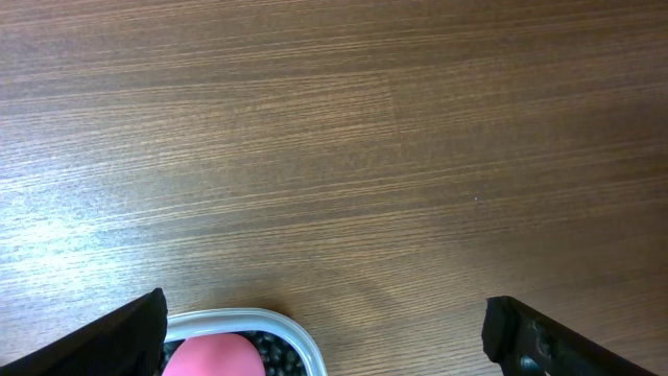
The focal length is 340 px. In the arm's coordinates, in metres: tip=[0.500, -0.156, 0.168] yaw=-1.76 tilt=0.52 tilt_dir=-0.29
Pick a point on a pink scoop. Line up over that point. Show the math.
Pink scoop: pixel (216, 354)
Where the gripper would land: (318, 250)
Error right in the picture ≈ -0.061 m
Error up in the picture ≈ -0.057 m
Picture right, in the arm's axes = (cos(yaw), sin(yaw)) = (cos(-1.76), sin(-1.76)) = (-0.188, -0.982)
Picture up, in the arm's axes = (-sin(yaw), cos(yaw)) = (0.982, -0.188)
Move = error right × picture right + error up × picture up = -0.061 × (-0.188, -0.982) + (-0.057) × (0.982, -0.188) = (-0.045, 0.071) m
New position = tip + move = (0.500, -0.156) + (-0.045, 0.071) = (0.455, -0.085) m
Distance to move = √((-0.045)² + 0.071²) = 0.084 m
Lined up already (within 0.02 m)? 0.084 ≥ 0.02, so no
